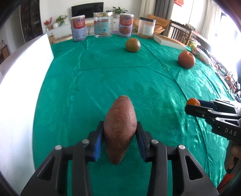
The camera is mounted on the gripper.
Question: How far does the green patterned cloth at 105,75 lie from the point of view of this shot? Round it.
Answer: About 7 inches.

Question: I need to know if the sweet potato at 120,133 is closer than 5.1 inches to the camera.
Answer: Yes.

Question: What's the depth of the spot at pixel 70,105 in this frame? Round it.
Answer: About 6 inches.

Question: farther from camera: the spot at pixel 73,92 than the spot at pixel 180,142?
Answer: Yes.

